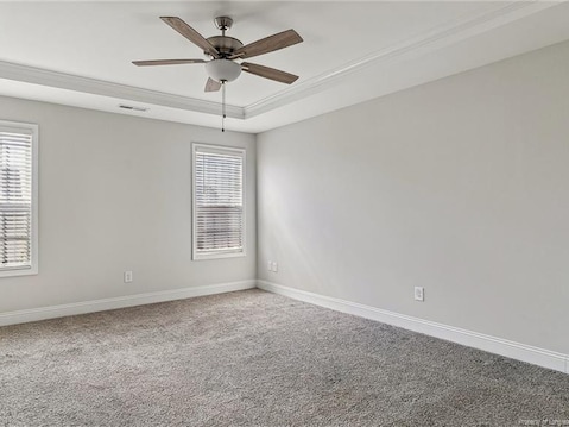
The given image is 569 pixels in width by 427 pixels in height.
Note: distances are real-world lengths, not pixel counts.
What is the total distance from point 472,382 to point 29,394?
2.98 meters

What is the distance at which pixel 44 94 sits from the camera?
4.00m

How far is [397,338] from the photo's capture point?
377 cm

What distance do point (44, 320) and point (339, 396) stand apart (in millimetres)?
3356

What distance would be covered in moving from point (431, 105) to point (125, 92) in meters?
3.13

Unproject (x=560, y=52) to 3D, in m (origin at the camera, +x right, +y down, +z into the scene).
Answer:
(2.03, -1.18, 3.04)

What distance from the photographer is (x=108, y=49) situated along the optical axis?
3241mm

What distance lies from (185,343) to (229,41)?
256 centimetres

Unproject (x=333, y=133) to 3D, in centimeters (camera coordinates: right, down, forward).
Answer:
(58, -96, 484)

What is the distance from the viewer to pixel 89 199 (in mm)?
4561

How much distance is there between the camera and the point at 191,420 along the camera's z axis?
2.26 metres

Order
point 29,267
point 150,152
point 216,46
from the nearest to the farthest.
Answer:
point 216,46, point 29,267, point 150,152

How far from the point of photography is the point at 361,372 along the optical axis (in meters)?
2.97

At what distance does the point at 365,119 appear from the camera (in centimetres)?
447

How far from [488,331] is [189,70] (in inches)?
140

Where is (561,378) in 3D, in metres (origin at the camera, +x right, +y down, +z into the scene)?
(1.95, 1.17, 2.92)

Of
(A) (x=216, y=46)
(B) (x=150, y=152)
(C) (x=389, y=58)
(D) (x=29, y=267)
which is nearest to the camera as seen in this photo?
(A) (x=216, y=46)

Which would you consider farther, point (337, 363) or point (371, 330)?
point (371, 330)

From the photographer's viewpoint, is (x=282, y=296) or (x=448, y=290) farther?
(x=282, y=296)

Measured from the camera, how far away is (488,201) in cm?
346

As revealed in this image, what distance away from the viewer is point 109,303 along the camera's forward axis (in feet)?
15.4

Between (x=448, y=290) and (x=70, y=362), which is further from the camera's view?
(x=448, y=290)

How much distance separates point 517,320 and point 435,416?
1.39 meters
